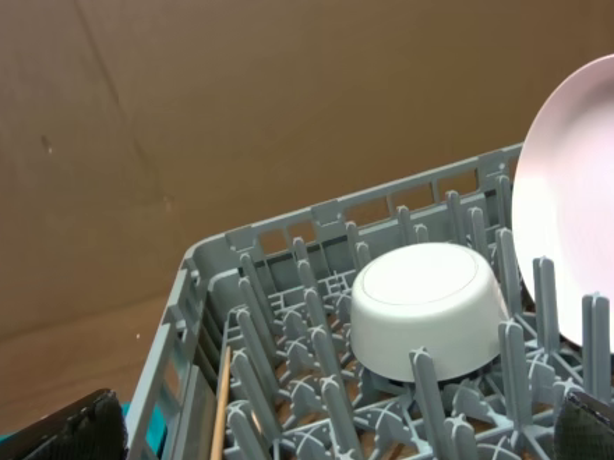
The white bowl at x=427, y=299 is located 19.7 centimetres from the end effector's fingertips.
Moving straight along its axis, the tool tip reaches the level of the grey dish rack at x=260, y=304 after 32.5 centimetres.
